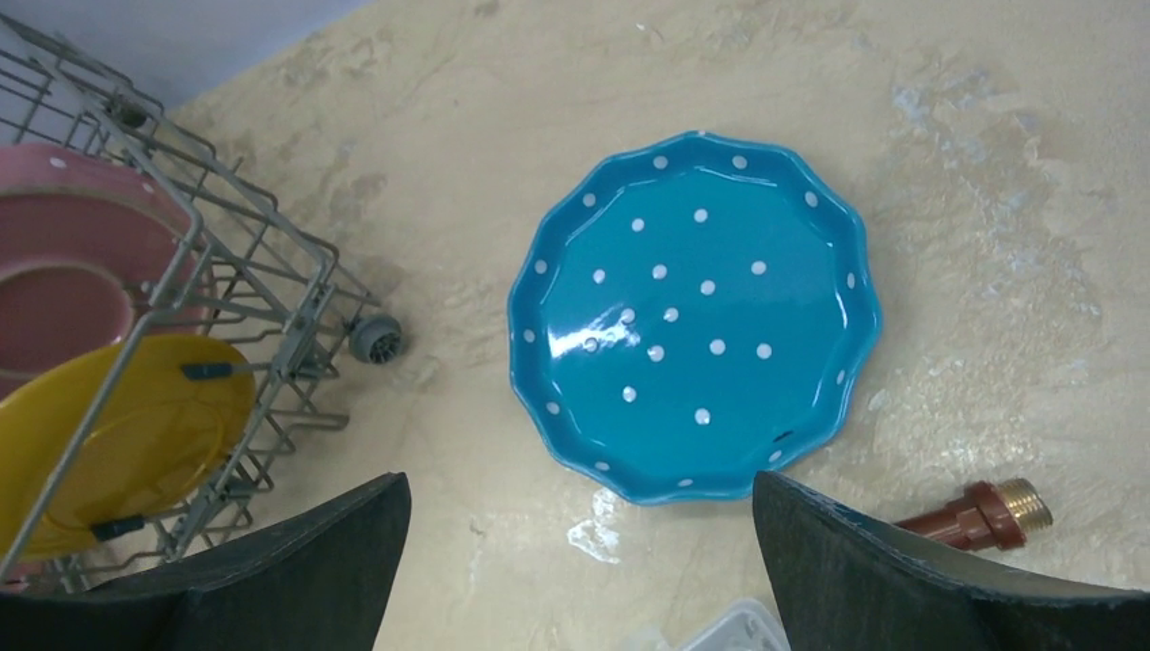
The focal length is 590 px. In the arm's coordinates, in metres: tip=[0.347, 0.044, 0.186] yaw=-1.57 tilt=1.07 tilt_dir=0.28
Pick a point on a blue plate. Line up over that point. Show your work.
Blue plate: pixel (696, 315)
Spot straight below the gripper: (720, 485)
Error right in the image ≈ -0.010 m
Error up in the image ≈ 0.088 m
Image right, in the arm's axes = (cos(yaw), sin(yaw)) = (cos(-1.57), sin(-1.57)) = (0.001, -1.000)
Image up, in the arm's axes = (-sin(yaw), cos(yaw)) = (1.000, 0.001)
Move = error right · image right + error up · image up = -0.010 · (0.001, -1.000) + 0.088 · (1.000, 0.001) = (0.088, 0.010) m
New position = tip + move = (0.347, 0.044) + (0.088, 0.010) = (0.435, 0.054) m
Distance to move = √(0.088² + 0.010²) = 0.089 m
Already lined up (within 0.02 m)? 0.089 ≥ 0.02, so no
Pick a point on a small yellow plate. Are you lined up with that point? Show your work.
Small yellow plate: pixel (166, 434)
Spot straight below the gripper: (720, 485)
Error right in the image ≈ -0.277 m
Error up in the image ≈ 0.028 m
Image right, in the arm's axes = (cos(yaw), sin(yaw)) = (cos(-1.57), sin(-1.57)) = (0.001, -1.000)
Image up, in the arm's axes = (-sin(yaw), cos(yaw)) = (1.000, 0.001)
Move = error right · image right + error up · image up = -0.277 · (0.001, -1.000) + 0.028 · (1.000, 0.001) = (0.028, 0.277) m
New position = tip + move = (0.347, 0.044) + (0.028, 0.277) = (0.375, 0.321) m
Distance to move = √(0.028² + 0.277²) = 0.278 m
Lined up (within 0.02 m)? 0.278 ≥ 0.02, so no
